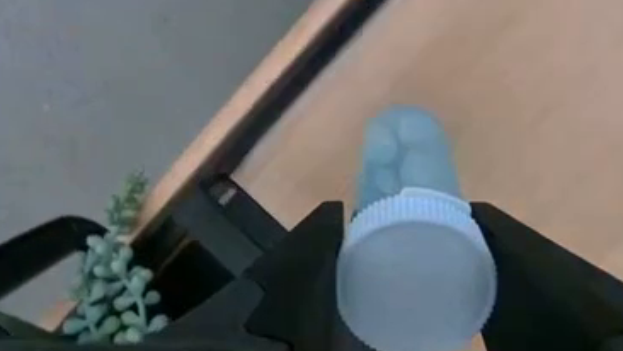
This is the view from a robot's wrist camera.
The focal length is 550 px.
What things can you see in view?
I can see a pale blue bottle with a white ribbed cap, black gripper parts, a green succulent-like plant, a light wooden surface and a grey area beyond it.
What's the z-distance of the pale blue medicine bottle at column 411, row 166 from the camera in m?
0.117 metres
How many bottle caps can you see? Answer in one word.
One
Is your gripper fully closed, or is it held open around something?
It is held partly open, with its jaws on either side of a capped bottle.
